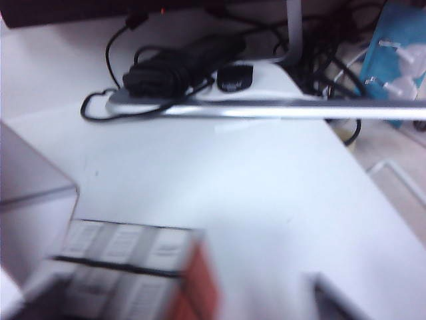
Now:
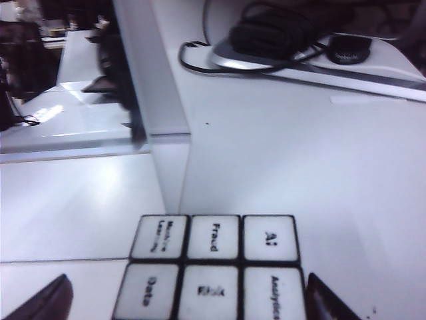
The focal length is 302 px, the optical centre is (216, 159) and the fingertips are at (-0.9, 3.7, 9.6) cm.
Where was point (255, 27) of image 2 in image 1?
[143, 72]
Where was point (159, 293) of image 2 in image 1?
out of view
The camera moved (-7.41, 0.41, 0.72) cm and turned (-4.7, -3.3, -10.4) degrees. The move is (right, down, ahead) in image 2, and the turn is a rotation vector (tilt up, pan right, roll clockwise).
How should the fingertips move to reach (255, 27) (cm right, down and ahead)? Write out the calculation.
Match in image 1: (143, 72)
Lens distortion: small
Corrected for the turn = (143, 72) rotated by (4.7, 3.3, 10.4) degrees = (179, 35)
Shift in x = 179 - 255 = -76 px
Pixels from centre = 179 - 216 = -37 px
Depth = (focal length × move right - pixels from centre × move ahead) / shift = (302 × (-7.41) - (-37) × 0.72) / (-76) = (-2237.82 - (-26.64)) / (-76) = -2211.18 / (-76) = 29.1 cm
Right of the camera = (x - centre x) × depth / focal length = (255 - 216) × 29.1 / 302 = 3.8 cm
Down from the camera = (y - centre y) × depth / focal length = (27 - 159) × 29.1 / 302 = -12.7 cm
Offset = (right, down, depth) - fingertips = (3.8, -12.7, 29.1) - (-0.9, 3.7, 9.6) = (4.7, -16.4, 19.5) cm
Between the fingers? no
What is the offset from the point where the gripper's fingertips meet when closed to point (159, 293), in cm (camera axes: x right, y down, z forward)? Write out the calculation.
Match in image 1: out of view, so can't triangulate
Estimated depth ≈ 9.0 cm
Right of the camera = (x - centre x) × depth / focal length = (159 - 216) × 9.0 / 302 = -1.7 cm
Down from the camera = (y - centre y) × depth / focal length = (293 - 159) × 9.0 / 302 = 4.0 cm
Offset = (right, down, depth) - fingertips = (-1.7, 4.0, 9.0) - (-0.9, 3.7, 9.6) = (-0.8, 0.3, -0.6) cm
Between the fingers? yes
